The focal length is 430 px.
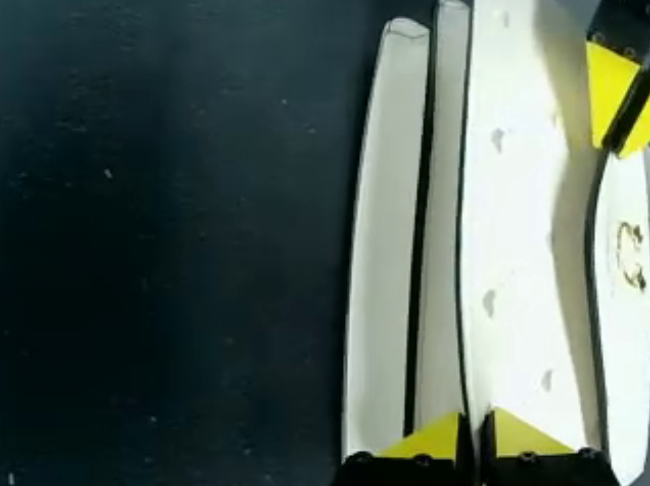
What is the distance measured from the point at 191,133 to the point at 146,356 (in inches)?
2.78

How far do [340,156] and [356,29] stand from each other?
60mm

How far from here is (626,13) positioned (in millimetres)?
99

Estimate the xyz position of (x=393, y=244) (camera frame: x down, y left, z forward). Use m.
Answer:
(0.000, -0.024, 0.153)

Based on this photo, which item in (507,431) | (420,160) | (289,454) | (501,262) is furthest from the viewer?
(420,160)

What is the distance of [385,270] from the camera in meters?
0.150

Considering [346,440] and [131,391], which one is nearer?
[131,391]

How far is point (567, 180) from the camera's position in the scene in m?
0.125

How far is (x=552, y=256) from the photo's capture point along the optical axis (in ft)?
0.381

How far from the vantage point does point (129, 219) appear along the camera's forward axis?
127mm

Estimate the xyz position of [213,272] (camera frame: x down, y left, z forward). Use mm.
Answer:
(9, 36, 135)

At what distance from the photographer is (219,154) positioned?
141mm

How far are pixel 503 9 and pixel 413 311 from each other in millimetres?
108

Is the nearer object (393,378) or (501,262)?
(501,262)

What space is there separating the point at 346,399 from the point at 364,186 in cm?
7.5

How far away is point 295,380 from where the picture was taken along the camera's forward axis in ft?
0.455

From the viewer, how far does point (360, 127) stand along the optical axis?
16.4 cm

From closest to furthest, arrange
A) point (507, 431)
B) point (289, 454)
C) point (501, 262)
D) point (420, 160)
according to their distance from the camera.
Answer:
1. point (507, 431)
2. point (501, 262)
3. point (289, 454)
4. point (420, 160)

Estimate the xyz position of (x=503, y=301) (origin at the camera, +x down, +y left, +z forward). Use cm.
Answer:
(1.6, -4.7, 10.6)

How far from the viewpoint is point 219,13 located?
147 mm

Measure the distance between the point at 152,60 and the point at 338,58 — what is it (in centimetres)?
7.4

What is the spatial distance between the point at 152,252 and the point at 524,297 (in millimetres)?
112

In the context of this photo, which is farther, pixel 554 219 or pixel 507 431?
pixel 554 219
